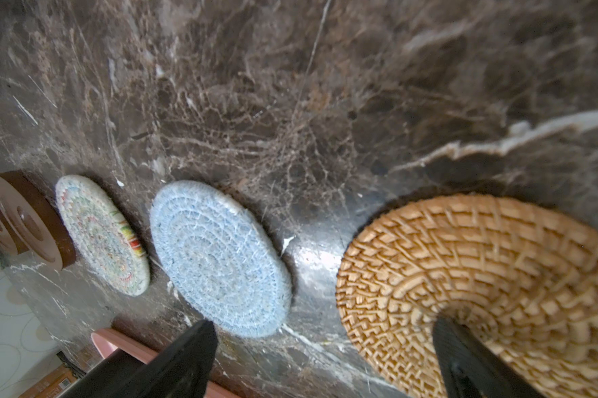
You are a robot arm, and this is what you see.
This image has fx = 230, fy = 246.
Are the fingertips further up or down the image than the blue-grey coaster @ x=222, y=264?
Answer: down
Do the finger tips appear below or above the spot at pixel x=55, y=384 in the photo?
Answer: above
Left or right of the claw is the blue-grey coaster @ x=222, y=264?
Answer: left
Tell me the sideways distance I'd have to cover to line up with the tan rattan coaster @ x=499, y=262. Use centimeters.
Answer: right 5.8cm
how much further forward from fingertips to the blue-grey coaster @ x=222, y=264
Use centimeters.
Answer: 4.4cm
